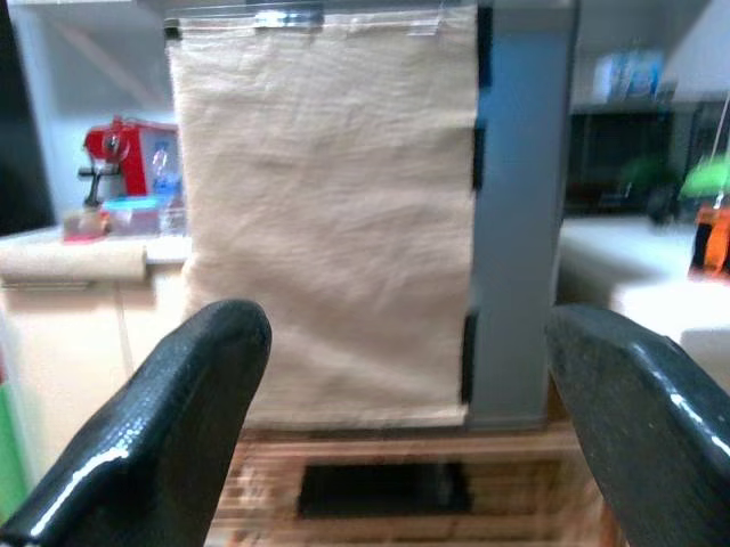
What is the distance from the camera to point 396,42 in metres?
0.47

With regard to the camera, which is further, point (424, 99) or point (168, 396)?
point (424, 99)

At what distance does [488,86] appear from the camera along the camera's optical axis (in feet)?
1.57

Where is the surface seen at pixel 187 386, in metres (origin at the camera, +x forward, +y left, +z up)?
(0.066, 0.026, -0.016)

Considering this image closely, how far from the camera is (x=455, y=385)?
1.899 ft

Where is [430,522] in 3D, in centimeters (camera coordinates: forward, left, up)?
(72.5, -9.7, -39.2)

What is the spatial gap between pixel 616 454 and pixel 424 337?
483mm

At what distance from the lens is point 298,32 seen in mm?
477

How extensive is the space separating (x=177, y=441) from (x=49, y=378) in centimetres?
107.7

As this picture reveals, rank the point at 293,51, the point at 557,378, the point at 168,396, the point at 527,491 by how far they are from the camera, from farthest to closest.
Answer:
the point at 527,491 → the point at 293,51 → the point at 557,378 → the point at 168,396

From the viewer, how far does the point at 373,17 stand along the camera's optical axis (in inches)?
18.44

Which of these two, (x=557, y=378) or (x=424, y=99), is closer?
(x=557, y=378)

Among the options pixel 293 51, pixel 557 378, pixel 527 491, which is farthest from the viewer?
pixel 527 491

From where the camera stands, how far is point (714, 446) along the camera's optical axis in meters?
0.06

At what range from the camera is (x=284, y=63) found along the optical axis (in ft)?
1.58

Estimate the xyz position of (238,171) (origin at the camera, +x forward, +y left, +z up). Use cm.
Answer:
(50.3, 14.0, 10.9)

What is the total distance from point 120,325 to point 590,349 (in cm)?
96.5

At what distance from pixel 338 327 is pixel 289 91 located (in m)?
0.27

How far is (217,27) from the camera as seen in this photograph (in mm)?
479

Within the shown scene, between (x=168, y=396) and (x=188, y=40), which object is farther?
(x=188, y=40)

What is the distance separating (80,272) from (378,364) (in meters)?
0.63

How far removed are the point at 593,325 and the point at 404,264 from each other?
44.7 cm

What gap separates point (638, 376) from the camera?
0.232 feet
